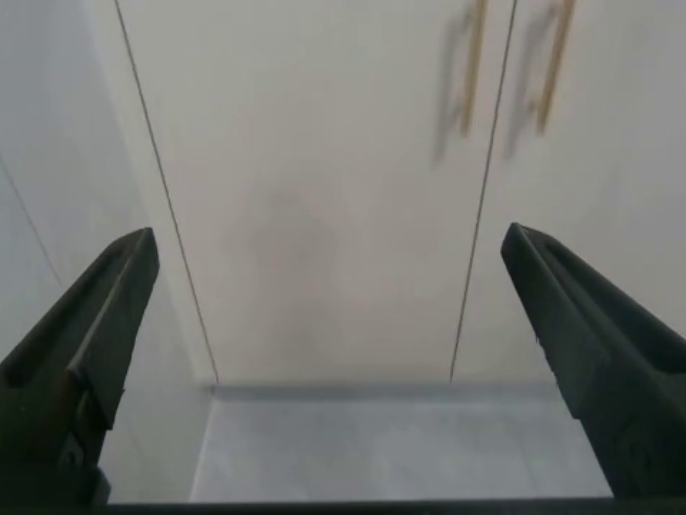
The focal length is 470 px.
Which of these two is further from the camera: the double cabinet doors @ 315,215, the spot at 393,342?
the spot at 393,342
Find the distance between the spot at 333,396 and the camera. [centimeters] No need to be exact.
approx. 87 cm
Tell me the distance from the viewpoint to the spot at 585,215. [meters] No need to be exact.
approx. 0.61 m
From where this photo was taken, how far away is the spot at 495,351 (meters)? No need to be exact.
approx. 0.74 m
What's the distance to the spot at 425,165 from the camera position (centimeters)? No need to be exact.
approx. 56 cm
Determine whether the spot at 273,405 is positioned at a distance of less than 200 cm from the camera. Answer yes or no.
yes
